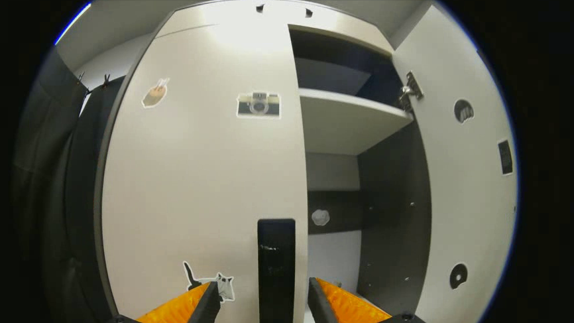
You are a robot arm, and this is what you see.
### Point to the white shelf.
(348, 120)

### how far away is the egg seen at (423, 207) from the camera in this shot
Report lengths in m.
Not visible

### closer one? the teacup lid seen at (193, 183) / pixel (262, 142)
Teacup lid not found

### Please report the distance between the lens and pixel (220, 219). Report lengths in m.
Around 0.200 m

